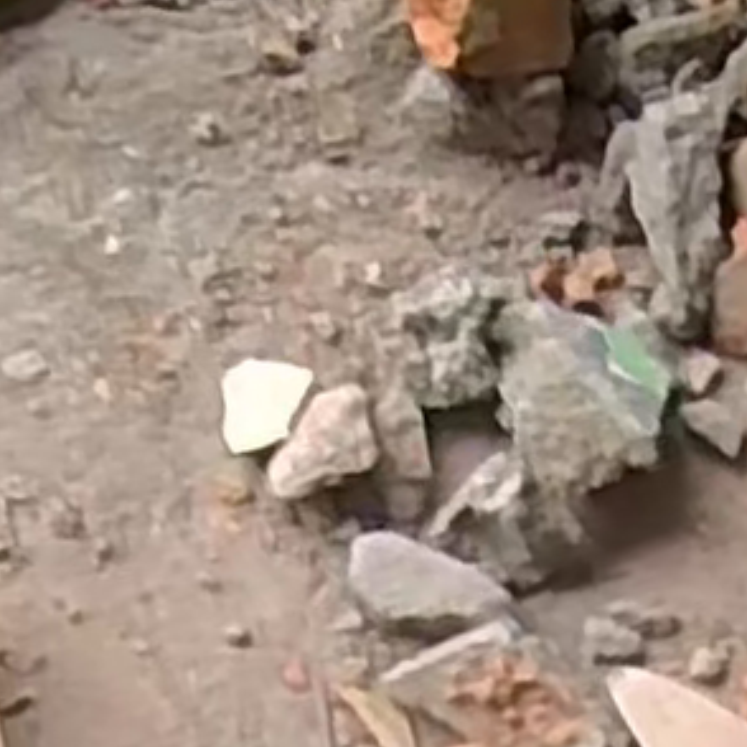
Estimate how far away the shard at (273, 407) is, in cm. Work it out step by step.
Edges: (260, 358), (260, 452)
Actual span ≈ 3.4 cm
Span in pixels = 452 - 358 = 94 px
Focal length ≈ 1720 px
Depth = focal length * actual span / span in pixels = 1720 * 3.4 / 94 = 62.2 cm
